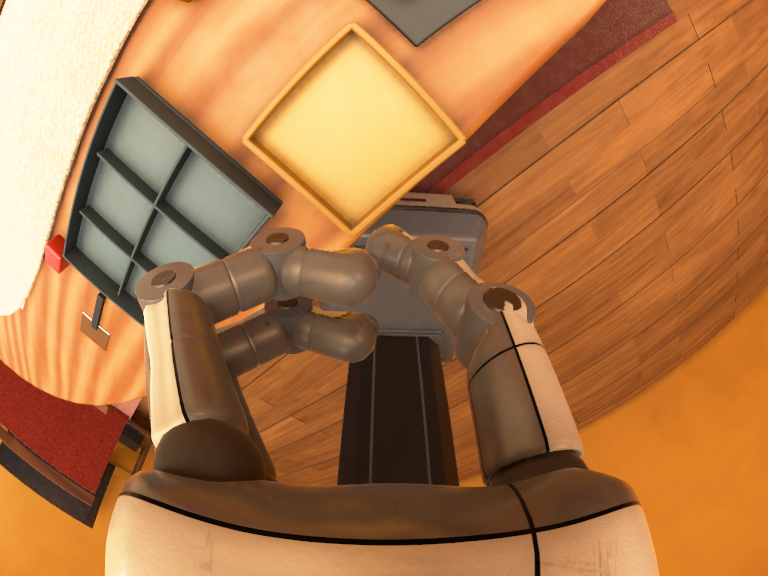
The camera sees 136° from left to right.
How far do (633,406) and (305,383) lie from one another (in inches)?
87.48

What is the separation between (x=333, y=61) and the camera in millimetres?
180

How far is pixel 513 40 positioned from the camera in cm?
17.0

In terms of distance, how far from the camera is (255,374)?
152.6 centimetres

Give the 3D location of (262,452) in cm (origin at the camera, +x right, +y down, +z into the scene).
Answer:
(-2.8, 3.7, 6.4)

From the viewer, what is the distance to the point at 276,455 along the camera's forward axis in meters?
2.106

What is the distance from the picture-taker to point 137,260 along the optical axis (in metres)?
0.255

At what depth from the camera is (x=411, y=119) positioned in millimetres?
205

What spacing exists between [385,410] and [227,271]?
0.737 m

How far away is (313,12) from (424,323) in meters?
0.870

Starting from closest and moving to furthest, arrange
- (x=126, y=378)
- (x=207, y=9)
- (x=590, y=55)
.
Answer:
(x=207, y=9) < (x=126, y=378) < (x=590, y=55)

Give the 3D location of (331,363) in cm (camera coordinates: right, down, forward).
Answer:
(-24.3, 35.0, 145.8)

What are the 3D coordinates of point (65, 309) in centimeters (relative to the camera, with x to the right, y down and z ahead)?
(-48.6, 3.3, 32.2)

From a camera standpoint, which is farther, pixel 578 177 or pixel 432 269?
pixel 578 177

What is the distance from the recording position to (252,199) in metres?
0.215

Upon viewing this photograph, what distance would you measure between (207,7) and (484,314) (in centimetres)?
27.4

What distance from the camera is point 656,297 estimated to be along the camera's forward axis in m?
1.235

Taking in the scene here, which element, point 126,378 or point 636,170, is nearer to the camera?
point 126,378

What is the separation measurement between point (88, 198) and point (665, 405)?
275.0 centimetres

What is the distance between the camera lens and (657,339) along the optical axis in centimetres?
141.7

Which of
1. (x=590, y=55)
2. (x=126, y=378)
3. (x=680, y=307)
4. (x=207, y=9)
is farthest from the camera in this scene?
(x=680, y=307)

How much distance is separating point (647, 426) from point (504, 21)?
2490mm

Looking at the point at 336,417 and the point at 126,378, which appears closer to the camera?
the point at 126,378
